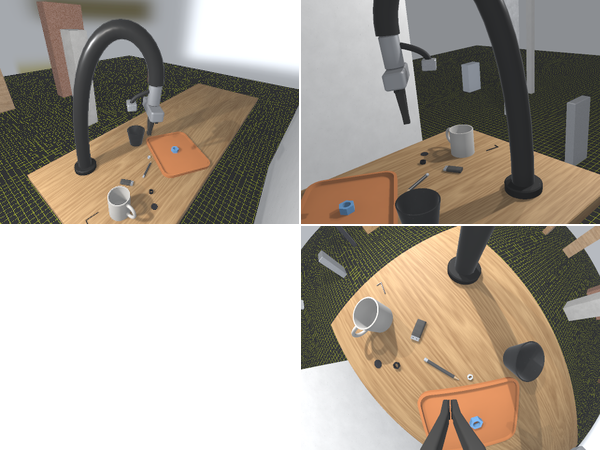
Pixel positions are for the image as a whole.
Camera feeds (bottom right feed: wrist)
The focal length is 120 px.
The alignment correction needed for the mug seen at column 368, row 315 in the tool frame is 20.8cm to the left and 12.7cm up.
To aim the arm at the cup seen at column 525, row 360, jog it 20.6cm to the right and 0.8cm up.
The horizontal offset in the image from the tool tip to the pen seen at column 440, row 368 is 1.9cm to the left.
The forward offset of the cup seen at column 525, row 360 from the gripper's fingertips along the approach axis is 16.4cm.
The gripper's remaining advance to be level with the mug seen at column 368, row 315 is 16.5cm.
